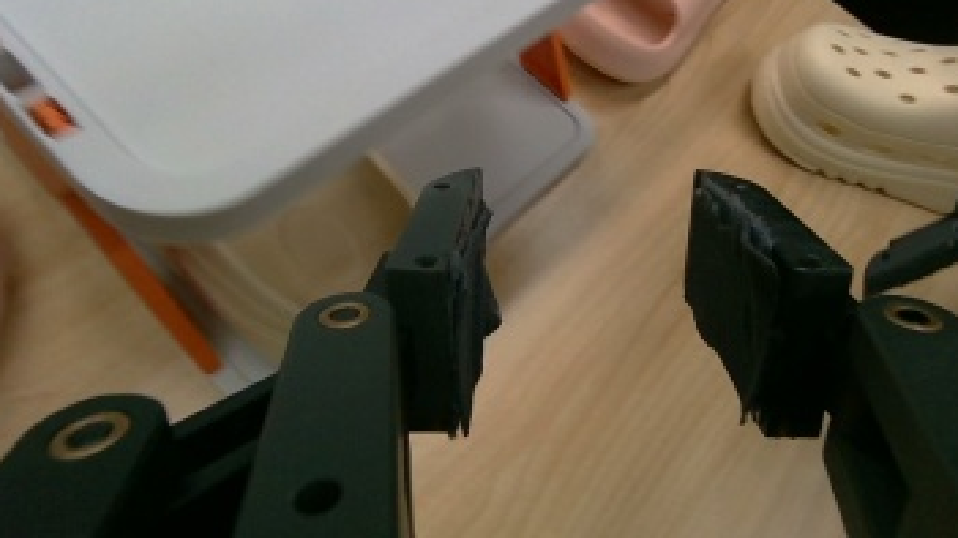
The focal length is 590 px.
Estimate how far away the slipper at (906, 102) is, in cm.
39.2
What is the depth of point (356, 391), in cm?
6.0
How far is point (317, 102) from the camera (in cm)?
12.8
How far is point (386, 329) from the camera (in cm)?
7.0
